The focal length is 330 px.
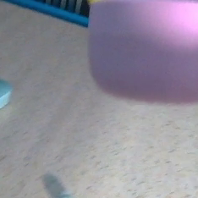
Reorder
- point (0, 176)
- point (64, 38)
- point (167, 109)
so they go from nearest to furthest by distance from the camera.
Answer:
1. point (0, 176)
2. point (167, 109)
3. point (64, 38)

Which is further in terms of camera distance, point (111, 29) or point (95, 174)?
point (95, 174)

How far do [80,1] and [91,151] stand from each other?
43.4cm

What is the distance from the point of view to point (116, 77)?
8.3cm

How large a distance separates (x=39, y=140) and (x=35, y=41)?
9.87 inches

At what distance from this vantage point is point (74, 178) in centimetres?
38.8

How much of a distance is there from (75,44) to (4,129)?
0.861 feet

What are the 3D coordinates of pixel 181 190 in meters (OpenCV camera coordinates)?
(0.101, 0.111, 0.404)

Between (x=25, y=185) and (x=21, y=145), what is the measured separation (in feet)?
0.196

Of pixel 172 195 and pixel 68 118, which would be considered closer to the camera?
pixel 172 195

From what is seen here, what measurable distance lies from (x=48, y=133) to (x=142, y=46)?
14.66 inches

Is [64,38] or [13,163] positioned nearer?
[13,163]

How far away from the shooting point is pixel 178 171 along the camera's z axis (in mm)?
426

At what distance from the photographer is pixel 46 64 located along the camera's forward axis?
561 mm

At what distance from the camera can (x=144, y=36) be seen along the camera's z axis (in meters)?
0.077

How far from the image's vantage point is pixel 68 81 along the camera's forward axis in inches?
21.12

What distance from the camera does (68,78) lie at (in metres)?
0.545

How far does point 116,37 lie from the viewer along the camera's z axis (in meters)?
0.080

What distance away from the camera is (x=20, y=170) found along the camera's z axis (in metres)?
0.385

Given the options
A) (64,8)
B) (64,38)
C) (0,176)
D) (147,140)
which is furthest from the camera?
(64,8)

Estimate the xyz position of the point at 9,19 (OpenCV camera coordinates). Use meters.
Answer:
(-0.176, -0.157, 0.660)

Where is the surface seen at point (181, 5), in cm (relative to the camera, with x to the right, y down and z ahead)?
(1.9, -2.1, 7.3)
